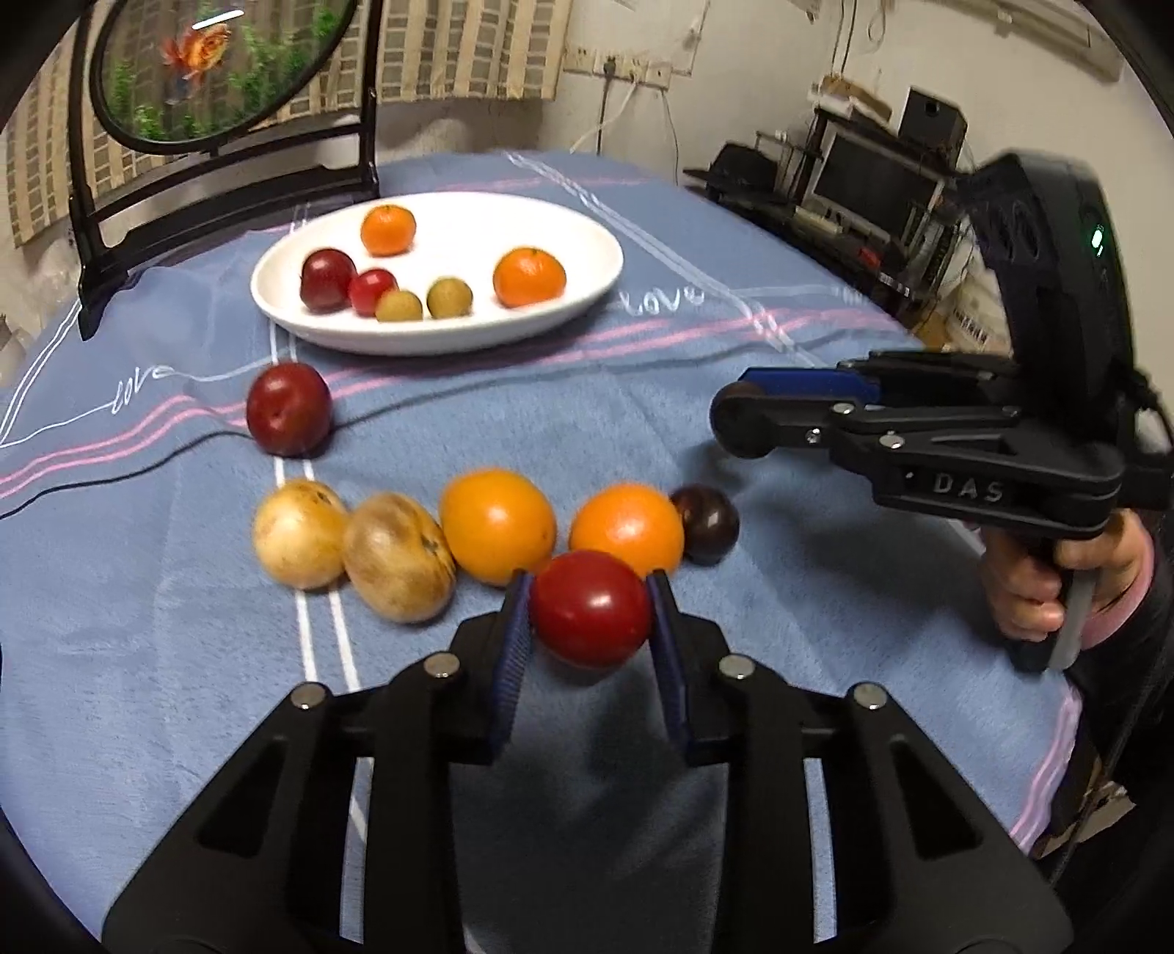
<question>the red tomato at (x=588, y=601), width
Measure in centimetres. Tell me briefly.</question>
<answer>Maybe 3.0cm.</answer>
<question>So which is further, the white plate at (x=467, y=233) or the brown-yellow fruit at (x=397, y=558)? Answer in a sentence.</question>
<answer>That's the white plate.</answer>
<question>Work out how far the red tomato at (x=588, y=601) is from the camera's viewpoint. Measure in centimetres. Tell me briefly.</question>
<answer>10.1cm from the camera.</answer>
